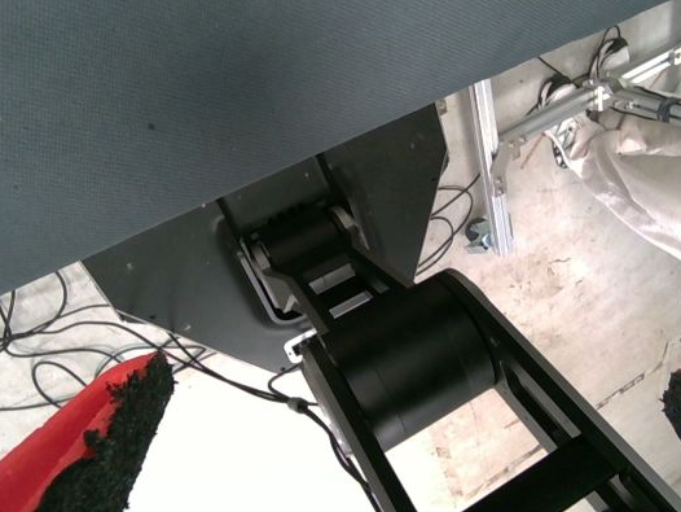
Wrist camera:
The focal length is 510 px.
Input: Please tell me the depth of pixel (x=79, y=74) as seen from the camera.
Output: The camera is separated from pixel (x=79, y=74) by 13.0cm.
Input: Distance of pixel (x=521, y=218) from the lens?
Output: Pixel (x=521, y=218) appears at a camera distance of 149.4cm.
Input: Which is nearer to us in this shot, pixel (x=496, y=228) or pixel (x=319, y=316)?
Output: Of the two, pixel (x=496, y=228) and pixel (x=319, y=316), the one nearest the camera is pixel (x=319, y=316).
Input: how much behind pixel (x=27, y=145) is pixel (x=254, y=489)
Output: Along the optical axis, pixel (x=254, y=489) is offset behind pixel (x=27, y=145) by 139.8cm.
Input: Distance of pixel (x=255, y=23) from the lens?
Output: Seen from the camera, pixel (x=255, y=23) lies at a depth of 13.9cm.
